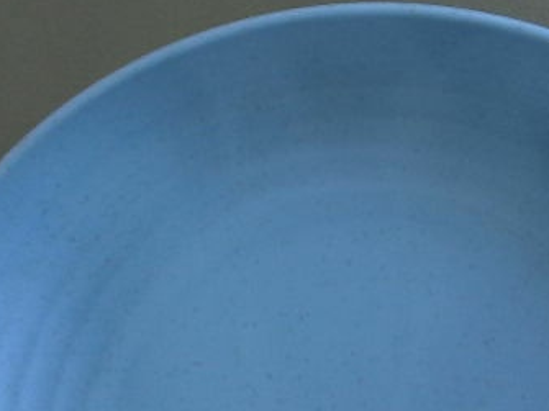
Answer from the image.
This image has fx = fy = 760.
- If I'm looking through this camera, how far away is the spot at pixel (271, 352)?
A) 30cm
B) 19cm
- B)
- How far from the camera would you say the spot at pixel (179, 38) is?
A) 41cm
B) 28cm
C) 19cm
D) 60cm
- C)
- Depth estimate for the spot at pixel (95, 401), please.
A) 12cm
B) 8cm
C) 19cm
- C)
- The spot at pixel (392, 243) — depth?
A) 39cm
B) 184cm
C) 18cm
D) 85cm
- C)
